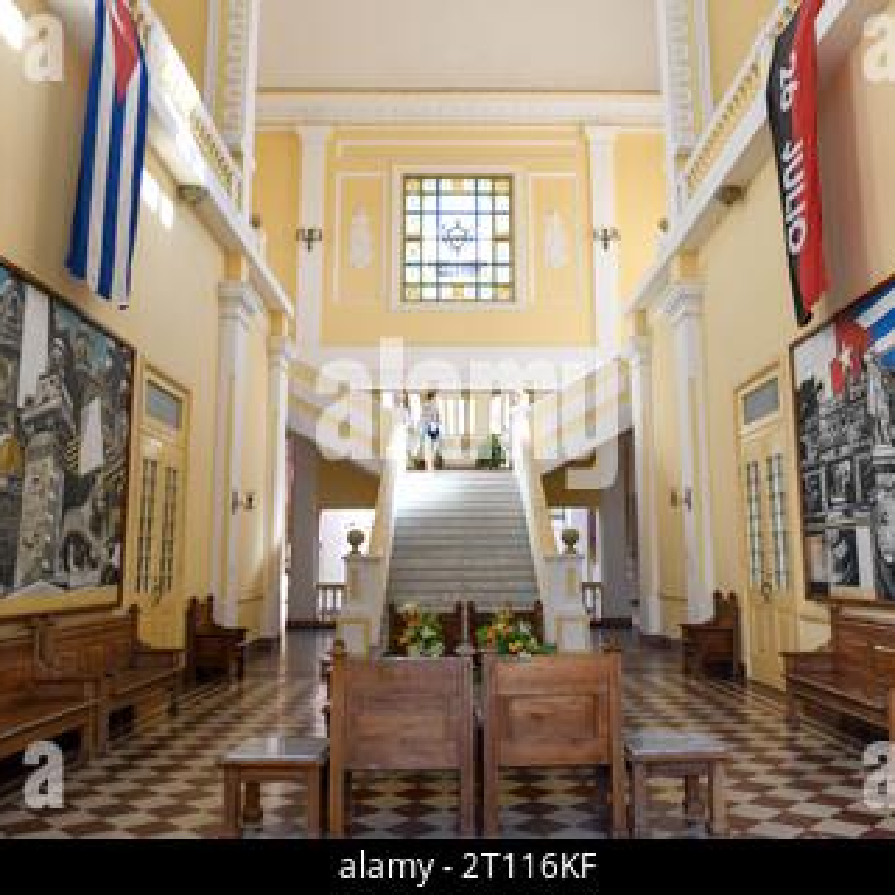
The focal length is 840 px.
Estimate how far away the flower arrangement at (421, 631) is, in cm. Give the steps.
Endpoints: (415, 605), (415, 657)
Physical size ≈ 29.4 cm
Size in the image = 657 − 605 = 52 px
Distance from the camera = focal length × physical size ÷ size in the image = 840 × 29.4 ÷ 52 = 474.9 cm
